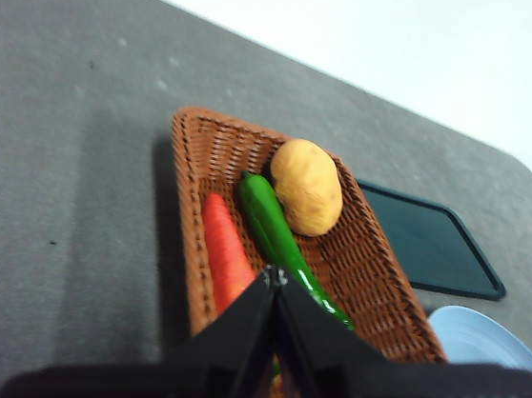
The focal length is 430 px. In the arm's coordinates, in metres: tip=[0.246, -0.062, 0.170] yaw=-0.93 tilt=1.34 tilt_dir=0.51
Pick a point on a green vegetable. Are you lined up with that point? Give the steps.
Green vegetable: at (277, 234)
Where the gripper would land if it went straight down: below the image
Error right in the image ~ 0.067 m
Error up in the image ~ 0.177 m
Image right, in the arm's axes = (cos(yaw), sin(yaw)) = (cos(-0.93), sin(-0.93)) = (0.598, -0.802)
Image up, in the arm's axes = (-sin(yaw), cos(yaw)) = (0.802, 0.598)
Move = error right * image right + error up * image up = 0.067 * (0.598, -0.802) + 0.177 * (0.802, 0.598) = (0.182, 0.052) m
New position = tip + move = (0.246, -0.062) + (0.182, 0.052) = (0.428, -0.010) m
Distance to move = sqrt(0.182**2 + 0.052**2) = 0.189 m
Lined up (within 0.02 m)? 0.189 >= 0.02, so no
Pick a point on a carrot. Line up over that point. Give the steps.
Carrot: at (227, 263)
Where the gripper would land if it went straight down: below the image
Error right in the image ~ 0.025 m
Error up in the image ~ 0.121 m
Image right, in the arm's axes = (cos(yaw), sin(yaw)) = (cos(-0.93), sin(-0.93)) = (0.598, -0.802)
Image up, in the arm's axes = (-sin(yaw), cos(yaw)) = (0.802, 0.598)
Move = error right * image right + error up * image up = 0.025 * (0.598, -0.802) + 0.121 * (0.802, 0.598) = (0.112, 0.052) m
New position = tip + move = (0.246, -0.062) + (0.112, 0.052) = (0.358, -0.010) m
Distance to move = sqrt(0.112**2 + 0.052**2) = 0.123 m
Lined up to begin with (within 0.02 m)? 0.123 >= 0.02, so no
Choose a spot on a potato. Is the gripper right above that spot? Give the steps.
Potato: at (306, 187)
Where the gripper would land if it went straight down: below the image
Error right in the image ~ 0.080 m
Error up in the image ~ 0.218 m
Image right, in the arm's axes = (cos(yaw), sin(yaw)) = (cos(-0.93), sin(-0.93)) = (0.598, -0.802)
Image up, in the arm's axes = (-sin(yaw), cos(yaw)) = (0.802, 0.598)
Move = error right * image right + error up * image up = 0.080 * (0.598, -0.802) + 0.218 * (0.802, 0.598) = (0.223, 0.066) m
New position = tip + move = (0.246, -0.062) + (0.223, 0.066) = (0.469, 0.004) m
Distance to move = sqrt(0.223**2 + 0.066**2) = 0.233 m
Lined up (within 0.02 m)? 0.233 >= 0.02, so no
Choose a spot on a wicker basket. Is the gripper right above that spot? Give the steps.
Wicker basket: at (206, 147)
Where the gripper would land if it went straight down: below the image
Error right in the image ~ -0.009 m
Error up in the image ~ 0.256 m
Image right, in the arm's axes = (cos(yaw), sin(yaw)) = (cos(-0.93), sin(-0.93)) = (0.598, -0.802)
Image up, in the arm's axes = (-sin(yaw), cos(yaw)) = (0.802, 0.598)
Move = error right * image right + error up * image up = -0.009 * (0.598, -0.802) + 0.256 * (0.802, 0.598) = (0.200, 0.160) m
New position = tip + move = (0.246, -0.062) + (0.200, 0.160) = (0.446, 0.098) m
Distance to move = sqrt(0.200**2 + 0.160**2) = 0.256 m
Lined up (within 0.02 m)? 0.256 >= 0.02, so no
